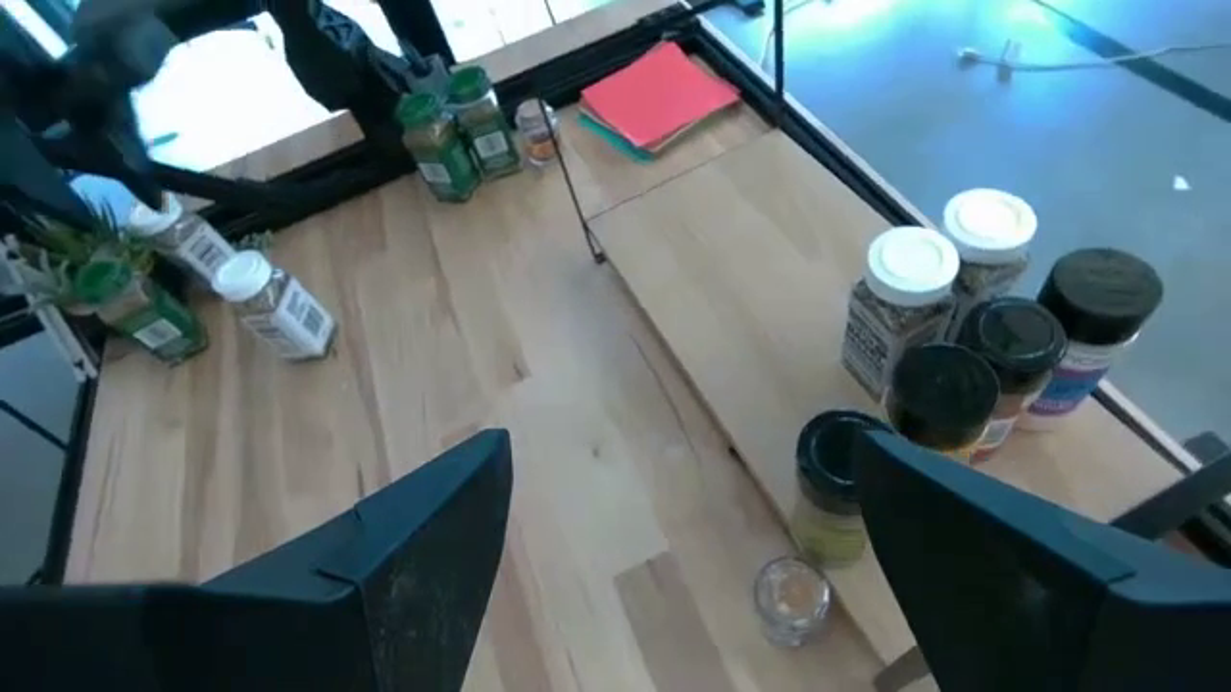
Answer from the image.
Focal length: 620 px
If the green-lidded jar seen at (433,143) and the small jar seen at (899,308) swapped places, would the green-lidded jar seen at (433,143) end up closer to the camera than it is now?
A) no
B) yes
B) yes
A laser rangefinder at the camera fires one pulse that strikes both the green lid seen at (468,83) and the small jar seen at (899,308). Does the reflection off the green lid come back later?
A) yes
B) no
A) yes
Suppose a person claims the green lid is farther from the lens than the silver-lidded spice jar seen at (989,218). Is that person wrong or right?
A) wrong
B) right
B) right
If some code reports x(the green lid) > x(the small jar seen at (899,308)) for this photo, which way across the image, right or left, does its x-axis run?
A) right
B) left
B) left
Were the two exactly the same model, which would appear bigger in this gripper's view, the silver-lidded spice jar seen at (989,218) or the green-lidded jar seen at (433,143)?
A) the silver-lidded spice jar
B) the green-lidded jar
A) the silver-lidded spice jar
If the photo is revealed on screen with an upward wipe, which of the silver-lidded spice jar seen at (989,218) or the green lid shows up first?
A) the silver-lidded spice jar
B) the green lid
A) the silver-lidded spice jar
